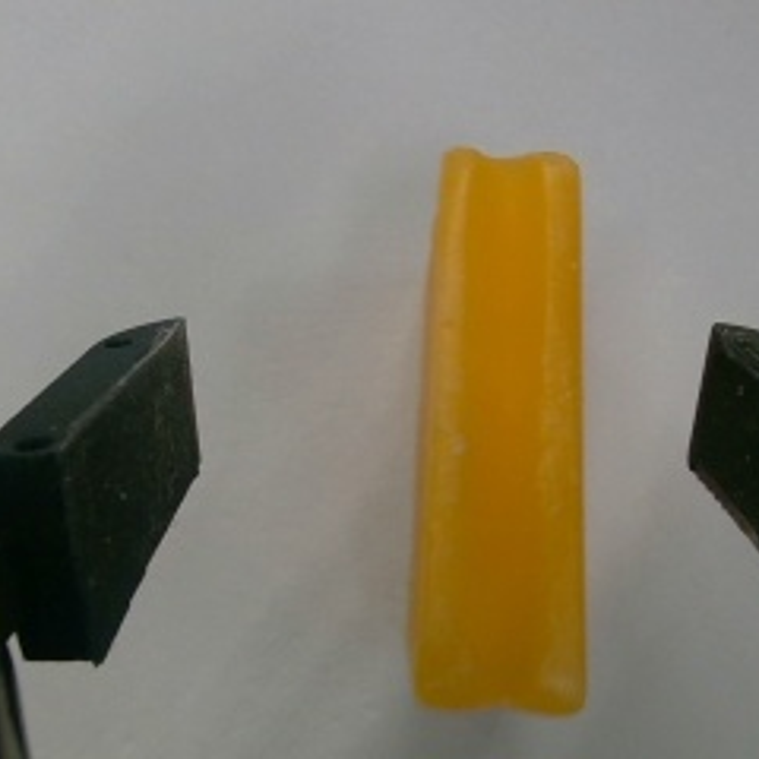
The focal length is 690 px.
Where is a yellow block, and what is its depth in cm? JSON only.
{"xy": [498, 592], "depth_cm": 12.1}
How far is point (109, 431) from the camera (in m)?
0.080
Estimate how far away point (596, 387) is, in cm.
19.8
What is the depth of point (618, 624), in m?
0.183
